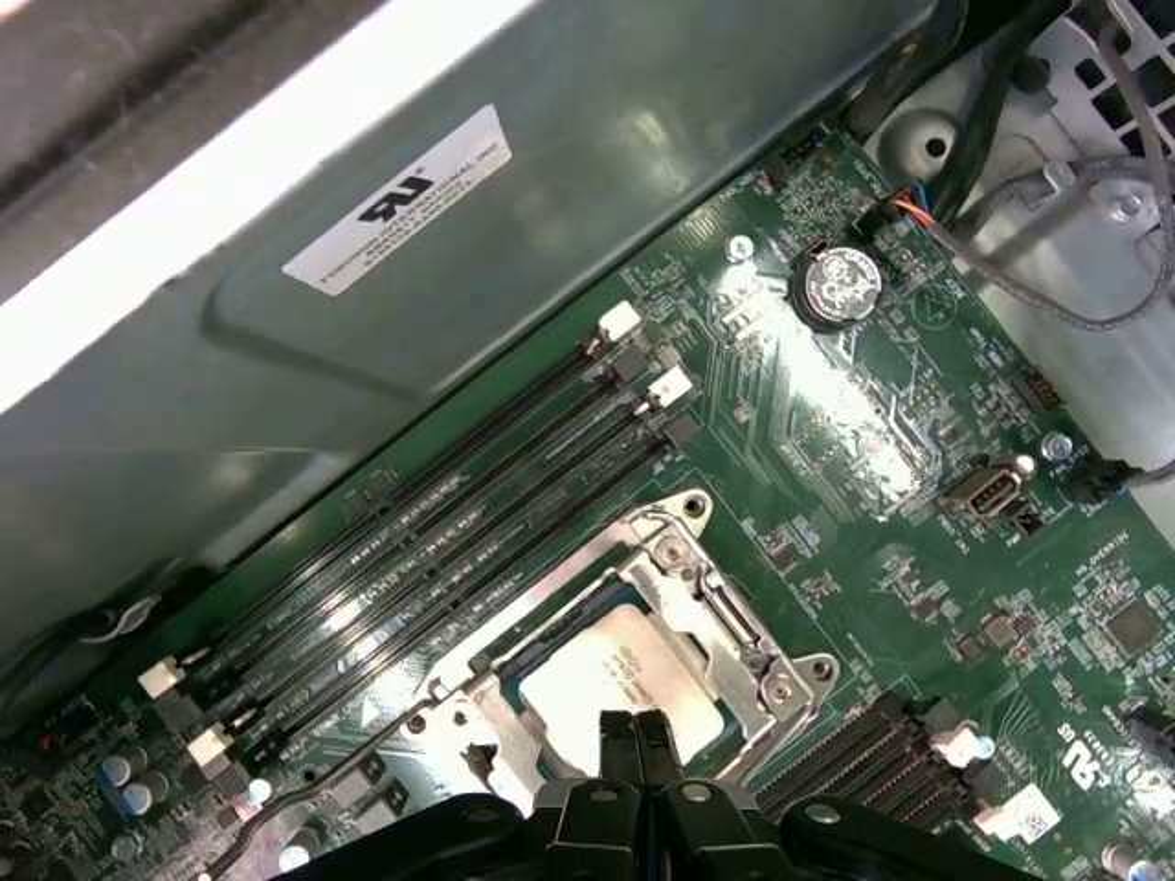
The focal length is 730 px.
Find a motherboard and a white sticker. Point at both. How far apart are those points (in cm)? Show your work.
Motherboard: pixel (764, 496), depth ≈ 19.4 cm
White sticker: pixel (474, 151), depth ≈ 8.7 cm
Difference in the image plane ≈ 7.8 cm
Depth difference = 19.4 - 8.7 = 10.7 cm
Straight-line distance = √(difference in the image plane² + depth difference²) = √(7.8² + 10.7²) = 13.2 cm
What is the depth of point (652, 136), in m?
0.129
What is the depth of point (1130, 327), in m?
0.208
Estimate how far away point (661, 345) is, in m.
0.195
